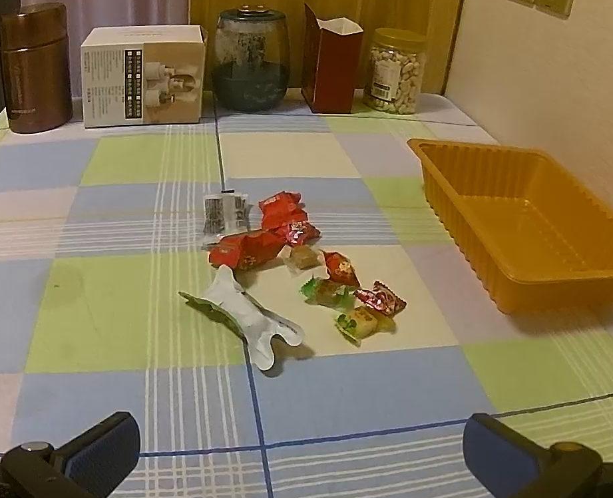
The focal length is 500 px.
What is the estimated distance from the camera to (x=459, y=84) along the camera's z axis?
3.009 ft

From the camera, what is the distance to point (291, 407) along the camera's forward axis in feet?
1.107

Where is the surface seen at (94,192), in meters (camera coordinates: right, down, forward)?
(-0.251, -0.072, 0.554)

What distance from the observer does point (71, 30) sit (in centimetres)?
145.3

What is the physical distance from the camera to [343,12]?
2.757 ft

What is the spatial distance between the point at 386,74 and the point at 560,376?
0.602m

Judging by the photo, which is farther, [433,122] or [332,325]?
[433,122]

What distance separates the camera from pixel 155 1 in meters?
1.447

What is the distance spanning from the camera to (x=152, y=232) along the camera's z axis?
1.637 ft

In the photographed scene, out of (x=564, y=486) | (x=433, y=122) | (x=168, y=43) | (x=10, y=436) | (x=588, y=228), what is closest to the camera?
(x=564, y=486)

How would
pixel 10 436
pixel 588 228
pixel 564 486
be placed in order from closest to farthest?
pixel 564 486, pixel 10 436, pixel 588 228

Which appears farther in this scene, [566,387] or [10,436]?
[566,387]

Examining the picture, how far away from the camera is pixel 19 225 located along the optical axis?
48.6 centimetres

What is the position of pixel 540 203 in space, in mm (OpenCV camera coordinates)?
(310, -66, 611)

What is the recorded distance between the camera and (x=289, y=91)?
89.0 cm

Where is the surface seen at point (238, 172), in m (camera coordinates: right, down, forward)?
(-0.085, -0.098, 0.622)

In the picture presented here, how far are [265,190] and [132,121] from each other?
27.9 centimetres

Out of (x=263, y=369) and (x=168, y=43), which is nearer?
(x=263, y=369)

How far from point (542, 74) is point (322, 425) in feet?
2.085

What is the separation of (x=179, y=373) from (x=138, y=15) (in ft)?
4.836

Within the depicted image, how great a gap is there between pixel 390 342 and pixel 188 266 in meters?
0.199

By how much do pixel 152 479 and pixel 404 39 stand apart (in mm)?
758

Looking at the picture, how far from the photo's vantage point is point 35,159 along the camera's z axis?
24.21 inches
